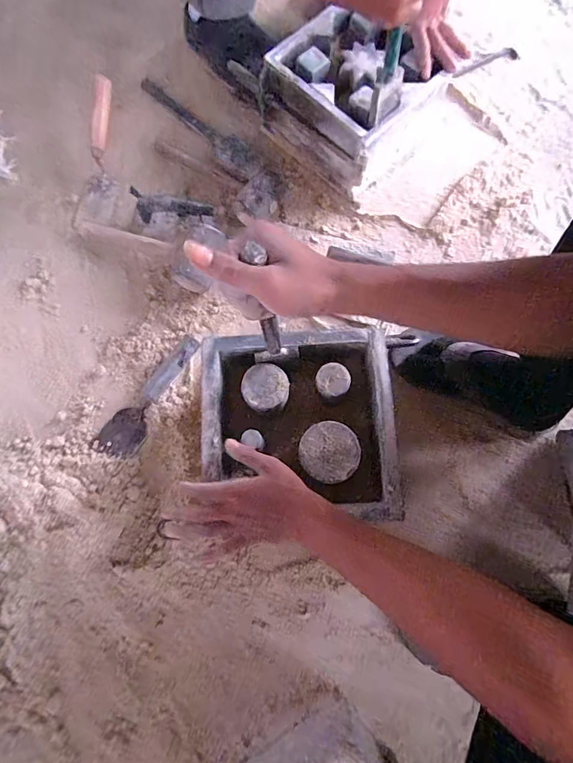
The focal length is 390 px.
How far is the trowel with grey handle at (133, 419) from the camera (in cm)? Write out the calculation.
Edge pixels: (193, 337), (108, 454)
Actual span across the view ≈ 22.4 cm
Span in pixels = sqrt((193 - 108)^2 + (454 - 337)^2) = 145 px
Distance = focal length * actual span / span in pixels = 390 * 22.4 / 145 = 60.2 cm
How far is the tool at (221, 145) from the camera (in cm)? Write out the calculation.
Edge pixels: (146, 78), (248, 180)
Actual span across the view ≈ 27.5 cm
Span in pixels = sqrt((248 - 146)^2 + (180 - 78)^2) = 144 px
Distance = focal length * actual span / span in pixels = 390 * 27.5 / 144 = 74.5 cm
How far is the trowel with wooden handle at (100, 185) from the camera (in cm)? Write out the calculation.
Edge pixels: (106, 76), (81, 235)
Actual span across the view ≈ 29.2 cm
Span in pixels = sqrt((106 - 81)^2 + (235 - 76)^2) = 161 px
Distance = focal length * actual span / span in pixels = 390 * 29.2 / 161 = 70.7 cm
